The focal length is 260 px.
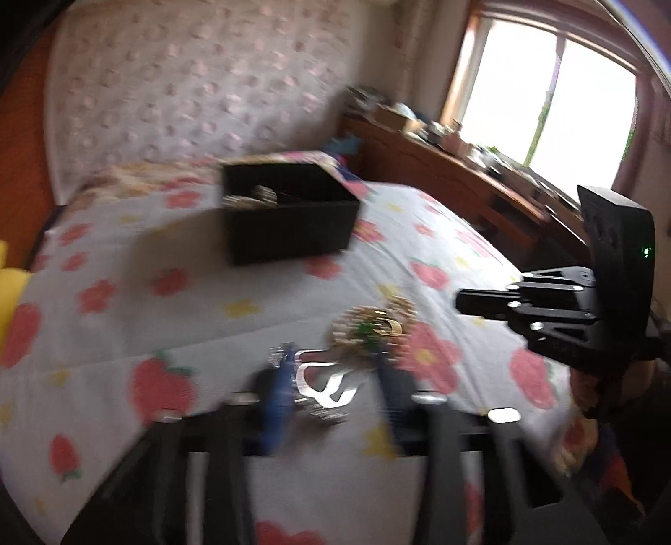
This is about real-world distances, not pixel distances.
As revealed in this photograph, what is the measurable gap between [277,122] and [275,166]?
1891 mm

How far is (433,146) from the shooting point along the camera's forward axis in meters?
1.51

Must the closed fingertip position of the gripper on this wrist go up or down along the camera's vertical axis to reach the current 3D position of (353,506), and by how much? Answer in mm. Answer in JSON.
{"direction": "down", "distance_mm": 87}

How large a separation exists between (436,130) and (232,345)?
6.611 feet

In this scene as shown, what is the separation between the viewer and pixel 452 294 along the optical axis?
261 millimetres

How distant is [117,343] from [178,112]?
6.417 feet

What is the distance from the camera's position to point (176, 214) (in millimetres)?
263

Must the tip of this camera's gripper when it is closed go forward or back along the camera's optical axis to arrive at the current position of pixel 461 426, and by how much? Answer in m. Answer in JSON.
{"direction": "back", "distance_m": 0.066}

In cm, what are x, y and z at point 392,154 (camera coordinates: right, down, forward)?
(40.0, -91.3, 161.0)

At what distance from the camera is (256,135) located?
1.74 m

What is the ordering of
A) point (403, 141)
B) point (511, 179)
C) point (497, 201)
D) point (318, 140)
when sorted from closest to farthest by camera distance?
1. point (497, 201)
2. point (511, 179)
3. point (403, 141)
4. point (318, 140)

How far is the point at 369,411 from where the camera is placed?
15.1 cm

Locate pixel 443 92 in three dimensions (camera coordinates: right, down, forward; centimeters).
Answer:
(84.8, -150.8, 146.7)

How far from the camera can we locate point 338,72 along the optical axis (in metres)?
1.61

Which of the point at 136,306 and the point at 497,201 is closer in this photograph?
the point at 136,306

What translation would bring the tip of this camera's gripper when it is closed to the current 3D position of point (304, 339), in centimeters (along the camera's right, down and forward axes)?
(-2.2, 0.5, 5.1)

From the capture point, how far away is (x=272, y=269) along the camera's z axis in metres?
0.23

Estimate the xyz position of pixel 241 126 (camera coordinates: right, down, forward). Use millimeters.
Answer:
(-725, -1225, 1629)

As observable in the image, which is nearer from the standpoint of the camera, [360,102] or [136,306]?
[136,306]

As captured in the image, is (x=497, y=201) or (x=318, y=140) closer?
(x=497, y=201)

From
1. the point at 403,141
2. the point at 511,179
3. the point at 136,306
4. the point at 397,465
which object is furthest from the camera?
the point at 403,141

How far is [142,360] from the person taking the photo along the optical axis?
5.26 inches

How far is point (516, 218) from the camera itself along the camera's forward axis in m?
1.09

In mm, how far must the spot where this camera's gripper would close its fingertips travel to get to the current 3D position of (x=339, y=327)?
66

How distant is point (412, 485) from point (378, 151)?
6.414 feet

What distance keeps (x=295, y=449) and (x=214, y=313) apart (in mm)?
113

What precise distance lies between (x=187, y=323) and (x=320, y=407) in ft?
0.37
